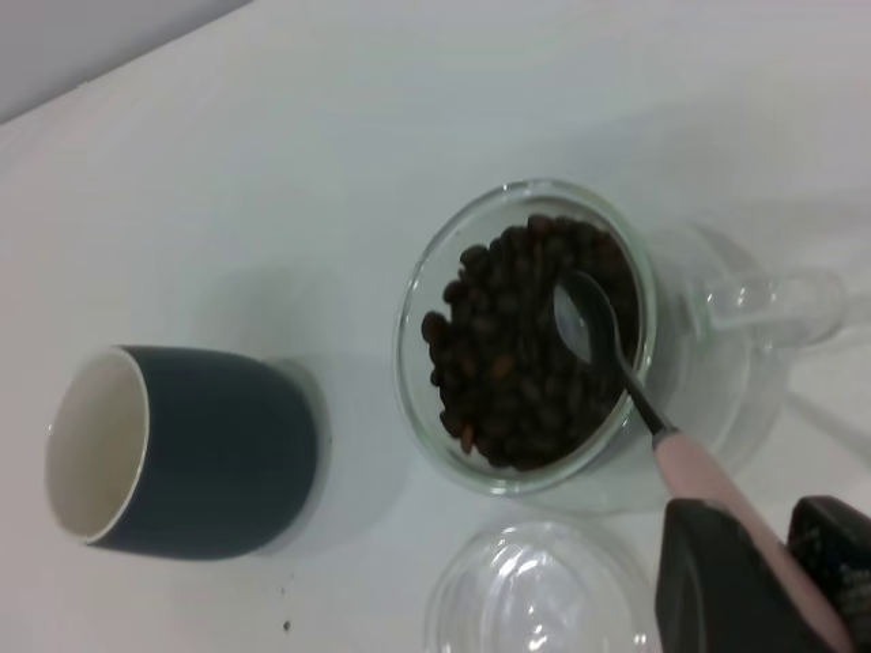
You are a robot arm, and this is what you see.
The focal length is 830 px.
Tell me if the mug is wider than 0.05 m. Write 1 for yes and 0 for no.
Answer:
1
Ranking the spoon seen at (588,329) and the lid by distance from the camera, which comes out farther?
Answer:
the lid
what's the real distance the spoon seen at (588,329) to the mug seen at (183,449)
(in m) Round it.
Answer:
approx. 0.18 m
